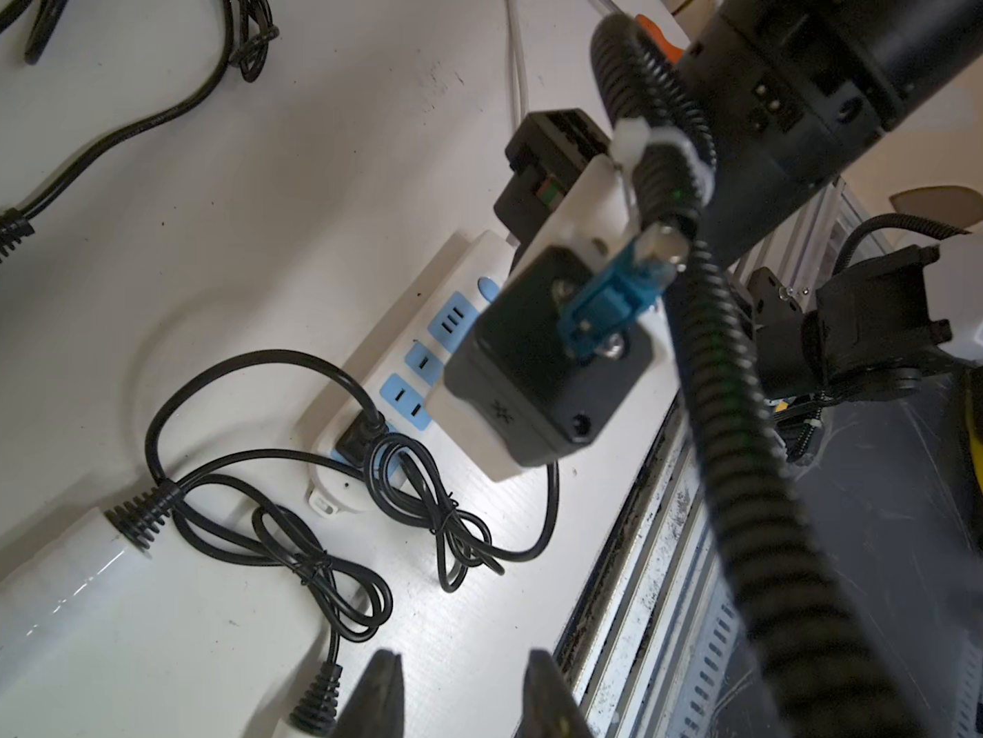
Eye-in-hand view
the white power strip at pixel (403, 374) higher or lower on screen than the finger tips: Higher.
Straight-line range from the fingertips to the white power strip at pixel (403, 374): 18.7 cm.
